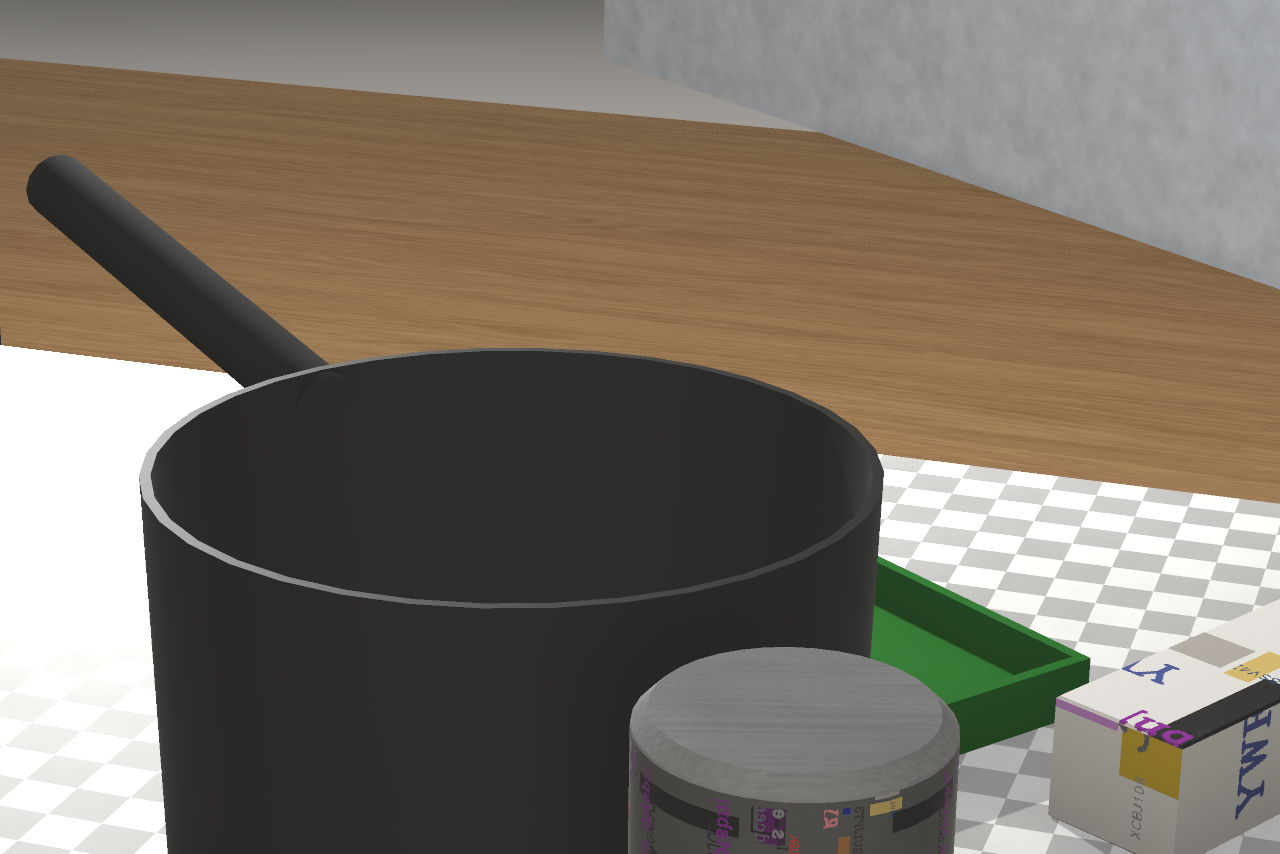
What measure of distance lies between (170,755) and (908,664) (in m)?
0.268

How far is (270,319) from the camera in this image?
2.851 feet

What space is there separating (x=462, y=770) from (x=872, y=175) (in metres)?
4.662

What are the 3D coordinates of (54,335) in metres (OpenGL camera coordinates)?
(-0.889, 0.139, -4.315)

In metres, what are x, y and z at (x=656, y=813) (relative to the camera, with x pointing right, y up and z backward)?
(0.004, -0.085, -0.623)

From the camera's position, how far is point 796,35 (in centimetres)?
561.7

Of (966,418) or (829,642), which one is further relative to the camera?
(966,418)

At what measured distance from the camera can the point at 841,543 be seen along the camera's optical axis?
28.37 inches

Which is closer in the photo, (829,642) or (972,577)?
(829,642)

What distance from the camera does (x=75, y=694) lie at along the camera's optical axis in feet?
2.938

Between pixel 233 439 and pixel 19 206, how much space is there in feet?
14.162

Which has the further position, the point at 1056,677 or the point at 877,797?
the point at 1056,677

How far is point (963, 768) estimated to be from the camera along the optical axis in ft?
2.806

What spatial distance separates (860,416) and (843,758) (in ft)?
11.209

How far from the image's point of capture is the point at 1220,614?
969 mm

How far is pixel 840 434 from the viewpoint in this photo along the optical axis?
801 mm

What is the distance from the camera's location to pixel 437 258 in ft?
15.539

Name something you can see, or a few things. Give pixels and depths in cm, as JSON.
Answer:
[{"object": "pot", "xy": [454, 518], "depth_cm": 87.4}]
